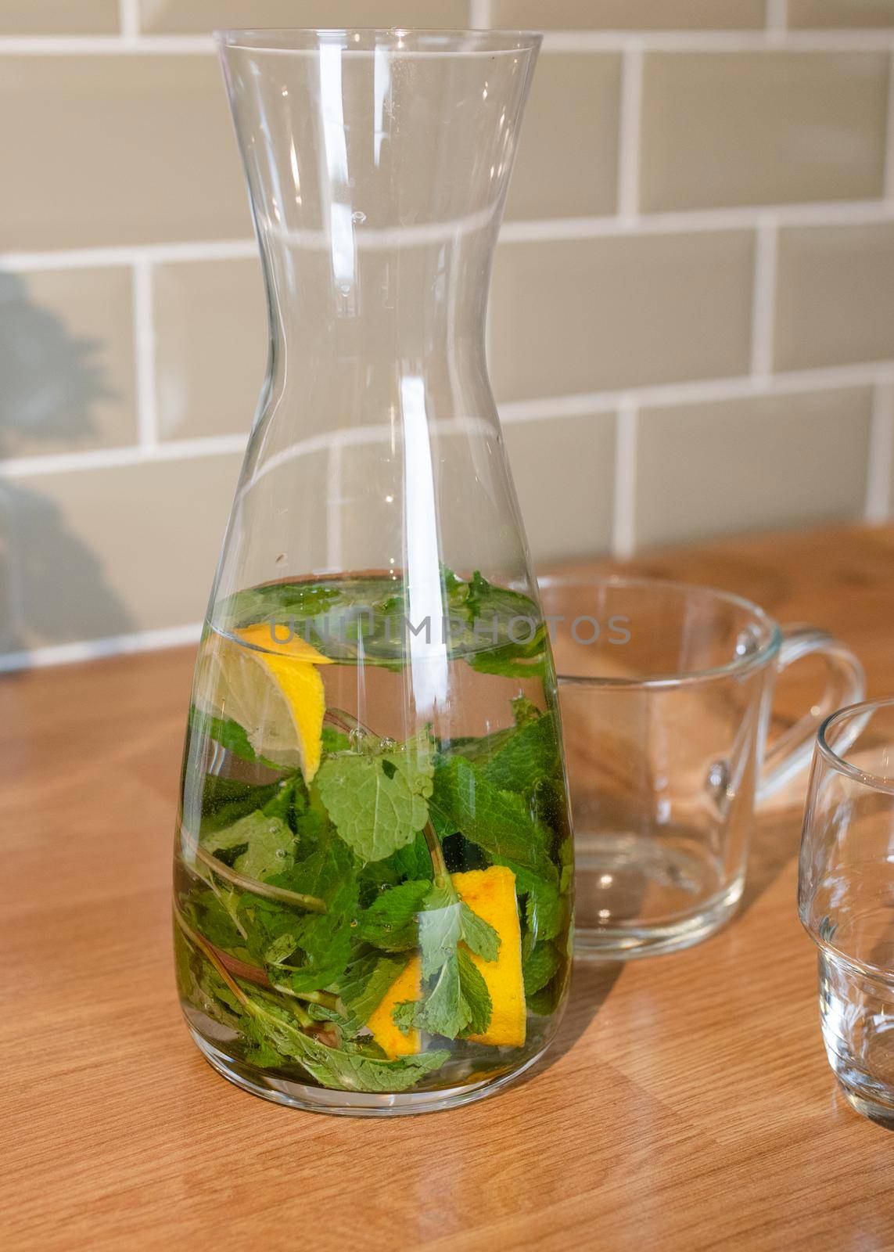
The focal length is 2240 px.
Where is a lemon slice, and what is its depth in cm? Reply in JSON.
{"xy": [267, 694], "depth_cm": 52.0}
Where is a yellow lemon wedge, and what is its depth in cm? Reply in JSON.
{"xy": [508, 962], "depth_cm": 52.5}
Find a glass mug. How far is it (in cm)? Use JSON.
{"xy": [673, 749], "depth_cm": 63.2}
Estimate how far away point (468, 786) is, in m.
0.516
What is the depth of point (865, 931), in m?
0.540
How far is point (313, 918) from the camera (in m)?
0.513
